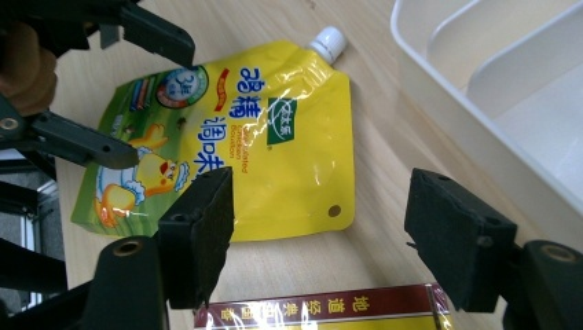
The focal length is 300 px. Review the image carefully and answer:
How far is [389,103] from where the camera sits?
189 mm

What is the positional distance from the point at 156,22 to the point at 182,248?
0.147 meters

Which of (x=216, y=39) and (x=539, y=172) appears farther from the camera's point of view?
(x=216, y=39)

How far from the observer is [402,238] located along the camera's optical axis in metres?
0.158

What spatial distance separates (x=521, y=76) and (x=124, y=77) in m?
0.306

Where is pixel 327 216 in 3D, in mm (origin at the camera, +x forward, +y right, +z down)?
(148, 19, 25)

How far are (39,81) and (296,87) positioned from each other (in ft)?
0.508

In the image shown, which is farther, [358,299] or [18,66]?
[18,66]

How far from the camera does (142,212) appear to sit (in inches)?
7.57

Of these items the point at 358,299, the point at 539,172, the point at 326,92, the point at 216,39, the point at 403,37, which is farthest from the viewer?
the point at 216,39

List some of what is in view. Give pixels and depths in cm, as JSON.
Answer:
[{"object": "pouch", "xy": [275, 158], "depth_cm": 18.4}]

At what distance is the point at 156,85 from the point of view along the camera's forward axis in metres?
0.229

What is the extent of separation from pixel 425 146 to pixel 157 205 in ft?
0.550

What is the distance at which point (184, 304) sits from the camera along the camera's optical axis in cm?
7.0

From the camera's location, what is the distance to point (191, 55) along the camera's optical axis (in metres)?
0.177

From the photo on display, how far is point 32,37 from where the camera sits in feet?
0.554

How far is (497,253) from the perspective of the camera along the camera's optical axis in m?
0.067

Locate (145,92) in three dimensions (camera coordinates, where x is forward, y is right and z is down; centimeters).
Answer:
(23.0, -11.3, -5.7)
